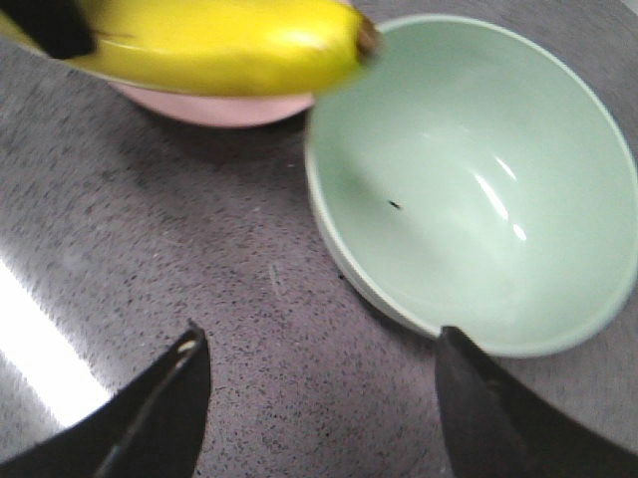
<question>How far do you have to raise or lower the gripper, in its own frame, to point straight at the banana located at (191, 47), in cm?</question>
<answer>up by 7.0 centimetres</answer>
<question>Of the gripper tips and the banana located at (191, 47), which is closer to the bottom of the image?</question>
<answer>the gripper tips</answer>
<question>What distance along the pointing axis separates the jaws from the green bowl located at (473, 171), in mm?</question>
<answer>254 millimetres</answer>
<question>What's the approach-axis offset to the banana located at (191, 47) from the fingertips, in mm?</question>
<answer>117 millimetres</answer>
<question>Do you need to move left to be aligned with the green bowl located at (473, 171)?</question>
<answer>no</answer>
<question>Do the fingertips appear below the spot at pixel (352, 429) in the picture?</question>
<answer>no</answer>
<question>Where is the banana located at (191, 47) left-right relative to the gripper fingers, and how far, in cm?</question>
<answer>left by 5.3 centimetres</answer>
